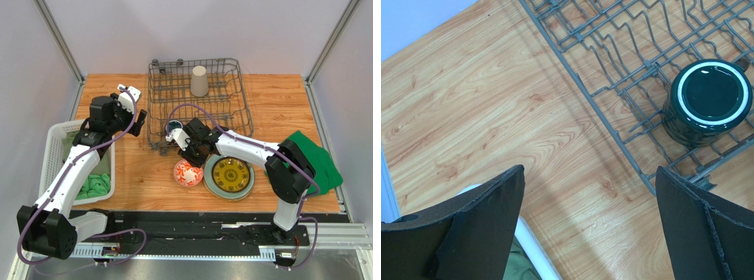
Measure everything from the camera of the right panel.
How far is the spot at (711, 256) located from the mug @ (707, 99) (centimetres)? No need to be exact. Answer in JSON.
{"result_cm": 22}
Is the camera closer to the spot at (538, 219) than to the mug @ (707, 99)? Answer in JSON.
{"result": false}
Tell me the distance from the viewpoint to the spot at (711, 256). (Unit: centimetres) No need to be exact. Answer in JSON.
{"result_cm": 8}
Does the spot at (692, 64) appear closer to the camera than the spot at (534, 85) in this picture? Answer in JSON.
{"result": true}
